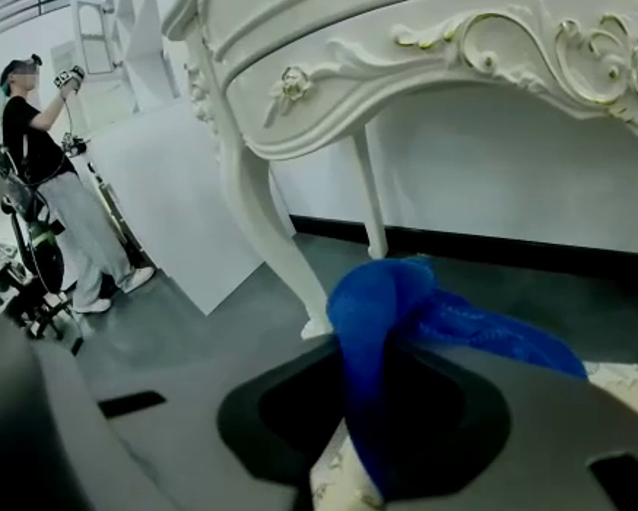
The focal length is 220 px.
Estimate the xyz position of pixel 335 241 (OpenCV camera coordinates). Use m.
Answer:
(0.069, -0.060, 0.971)

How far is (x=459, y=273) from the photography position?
0.607 meters

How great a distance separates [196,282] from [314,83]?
88.1cm

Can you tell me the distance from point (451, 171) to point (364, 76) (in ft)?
1.656

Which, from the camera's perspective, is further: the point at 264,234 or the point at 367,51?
the point at 264,234

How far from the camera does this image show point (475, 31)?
63 millimetres

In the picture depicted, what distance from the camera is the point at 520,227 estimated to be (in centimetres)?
44.5

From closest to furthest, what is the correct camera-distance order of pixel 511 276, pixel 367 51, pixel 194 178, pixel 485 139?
pixel 367 51, pixel 485 139, pixel 511 276, pixel 194 178

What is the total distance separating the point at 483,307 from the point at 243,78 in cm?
70.4

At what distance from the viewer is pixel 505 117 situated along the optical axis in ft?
1.038

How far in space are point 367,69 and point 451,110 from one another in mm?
453

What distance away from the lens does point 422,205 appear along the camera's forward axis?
0.614 meters

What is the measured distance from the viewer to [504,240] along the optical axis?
49.5 centimetres

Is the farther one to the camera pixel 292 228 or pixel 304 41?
pixel 292 228

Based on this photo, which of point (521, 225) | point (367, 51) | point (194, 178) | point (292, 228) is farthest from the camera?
point (292, 228)

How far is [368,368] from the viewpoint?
9.7cm

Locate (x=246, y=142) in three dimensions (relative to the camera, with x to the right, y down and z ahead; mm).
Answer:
(-95, -135, 250)

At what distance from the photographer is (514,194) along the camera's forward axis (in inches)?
16.08

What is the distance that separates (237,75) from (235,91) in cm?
2.2

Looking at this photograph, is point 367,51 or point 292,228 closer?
point 367,51

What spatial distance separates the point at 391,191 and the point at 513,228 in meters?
0.389

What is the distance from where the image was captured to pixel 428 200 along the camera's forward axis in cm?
59.2

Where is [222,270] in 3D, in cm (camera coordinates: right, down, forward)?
(-39.8, 6.8, 91.5)
